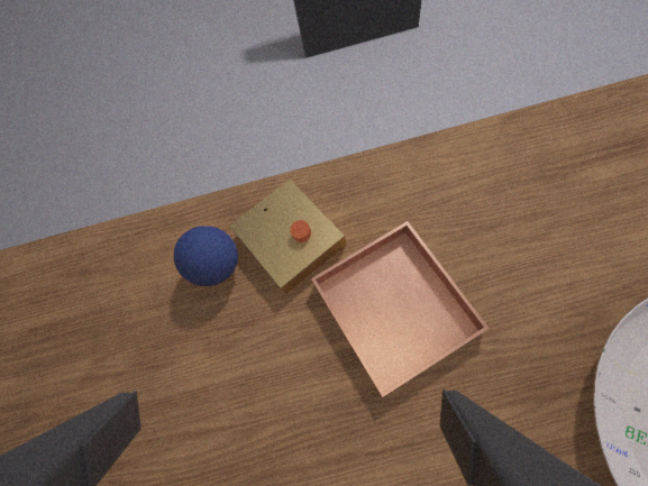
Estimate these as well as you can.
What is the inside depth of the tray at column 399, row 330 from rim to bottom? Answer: 0.020 m
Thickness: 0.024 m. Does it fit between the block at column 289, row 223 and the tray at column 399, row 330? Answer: No
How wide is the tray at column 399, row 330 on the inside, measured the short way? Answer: 0.117 m
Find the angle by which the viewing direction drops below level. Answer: 66°
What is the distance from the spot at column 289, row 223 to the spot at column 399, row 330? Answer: 0.170 m
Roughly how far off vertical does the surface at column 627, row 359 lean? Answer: 69°
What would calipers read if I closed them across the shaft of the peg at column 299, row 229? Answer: 0.022 m
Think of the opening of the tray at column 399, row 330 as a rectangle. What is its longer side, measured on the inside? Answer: 0.133 m
